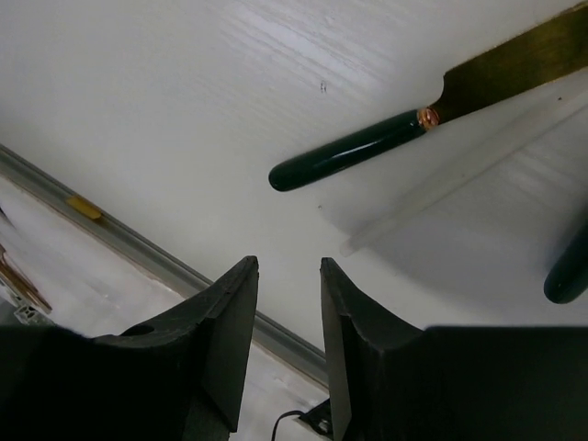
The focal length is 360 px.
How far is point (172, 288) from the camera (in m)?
0.323
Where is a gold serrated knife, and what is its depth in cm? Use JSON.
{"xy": [549, 50], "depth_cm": 10.0}
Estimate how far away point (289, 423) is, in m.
0.402
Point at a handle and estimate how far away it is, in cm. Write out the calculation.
Location: (332, 158)
Edges: (348, 135), (359, 161)
Apparent size = √((359 - 348)² + (161 - 135)²) = 28 px
Real size ≈ 1.1 cm
Depth = focal length × real size / apparent size = 360 × 1.1 / 28 = 14.1 cm
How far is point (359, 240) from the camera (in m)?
0.185
